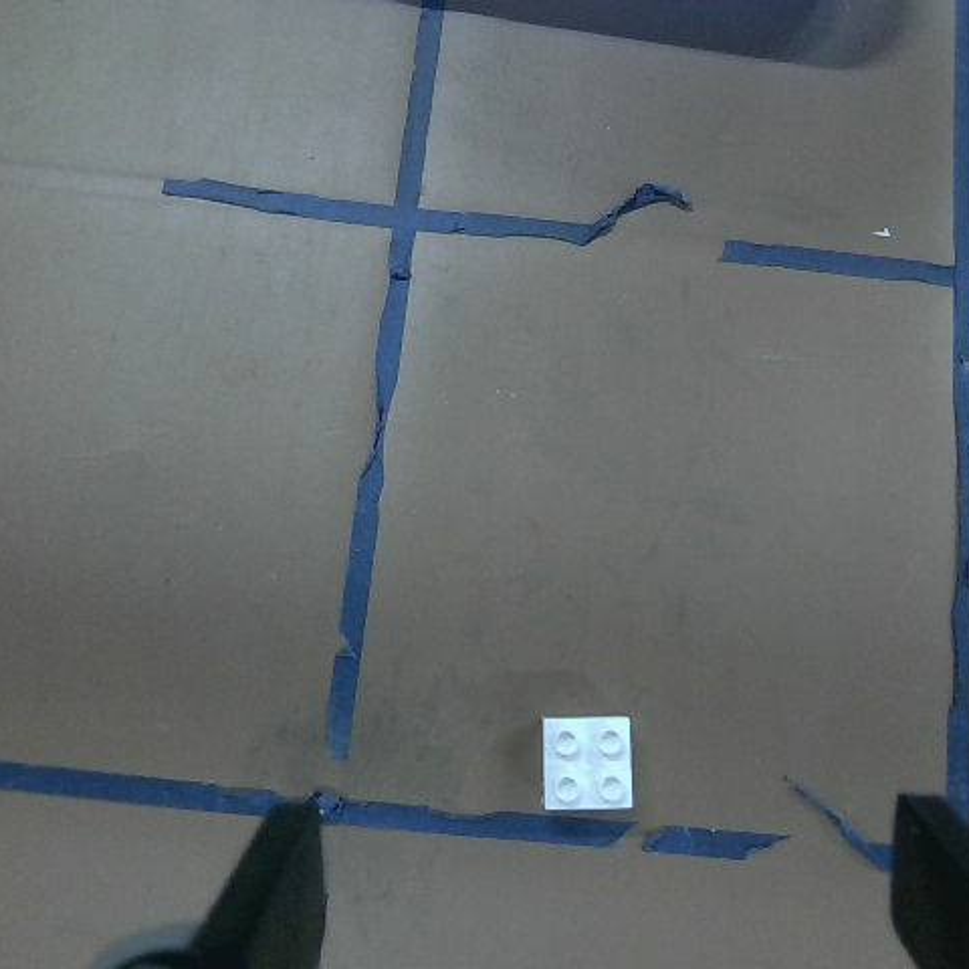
How much jaw opening does one of the white blocks require? Reply in plain English. If it isn't there, say "skip".
roughly 33 mm
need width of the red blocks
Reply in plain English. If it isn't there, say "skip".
skip
